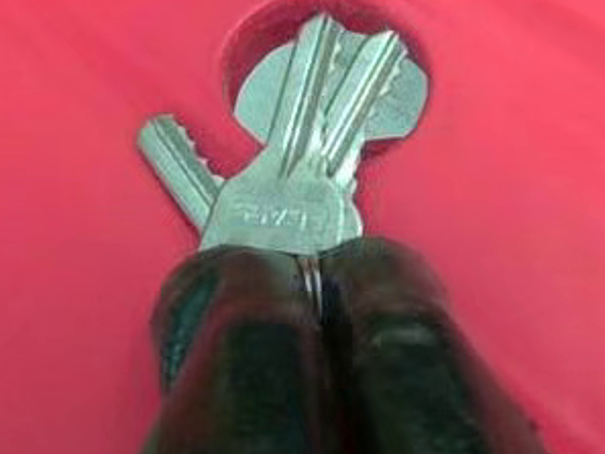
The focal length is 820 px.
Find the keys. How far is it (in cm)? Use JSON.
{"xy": [300, 147], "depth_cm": 11.6}
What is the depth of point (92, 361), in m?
0.11
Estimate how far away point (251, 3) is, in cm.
12.7
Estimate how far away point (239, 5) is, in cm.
12.7
